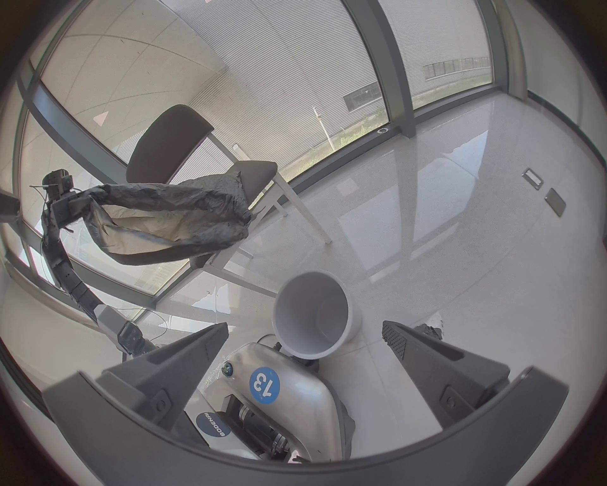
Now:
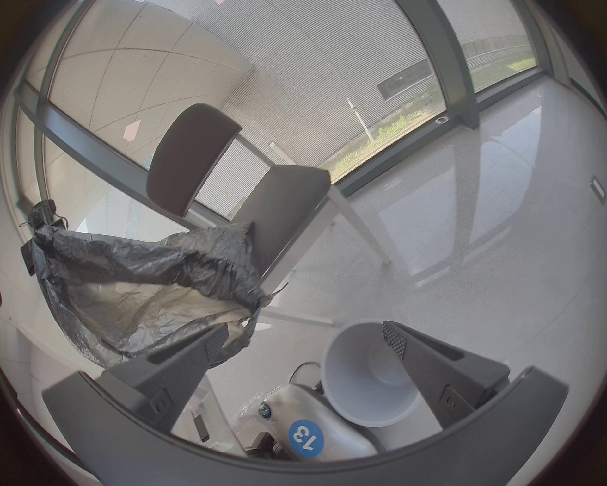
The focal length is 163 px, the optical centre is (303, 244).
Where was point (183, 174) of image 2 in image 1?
[161, 162]
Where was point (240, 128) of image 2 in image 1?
[212, 128]
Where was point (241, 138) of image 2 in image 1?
[212, 136]
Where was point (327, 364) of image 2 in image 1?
[277, 314]
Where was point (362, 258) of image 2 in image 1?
[310, 241]
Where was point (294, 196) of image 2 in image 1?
[251, 180]
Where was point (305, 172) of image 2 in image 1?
[260, 164]
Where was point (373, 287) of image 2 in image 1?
[318, 262]
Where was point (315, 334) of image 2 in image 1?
[272, 307]
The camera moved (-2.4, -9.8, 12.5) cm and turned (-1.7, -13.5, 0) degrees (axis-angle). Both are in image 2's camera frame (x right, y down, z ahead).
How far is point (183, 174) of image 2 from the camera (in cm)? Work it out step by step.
Match in image 1: (161, 162)
Lens distortion: too large to triangulate
Estimated depth ≈ 45.1 cm
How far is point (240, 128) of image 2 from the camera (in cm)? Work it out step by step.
Match in image 1: (212, 128)
Lens distortion: too large to triangulate
Estimated depth ≈ 46.3 cm
